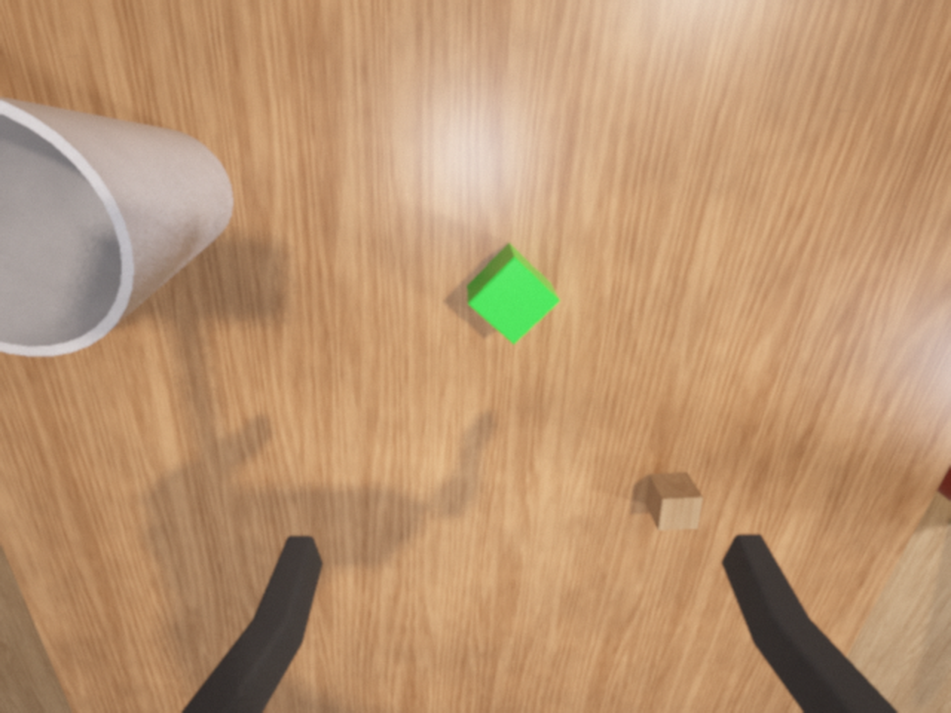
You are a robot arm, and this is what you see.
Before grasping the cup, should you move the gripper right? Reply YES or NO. NO
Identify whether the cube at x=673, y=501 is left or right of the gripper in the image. Right
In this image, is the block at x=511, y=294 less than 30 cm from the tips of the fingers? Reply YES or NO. YES
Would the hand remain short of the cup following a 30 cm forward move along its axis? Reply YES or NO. NO
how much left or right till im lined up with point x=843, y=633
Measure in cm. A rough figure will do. 24 cm right
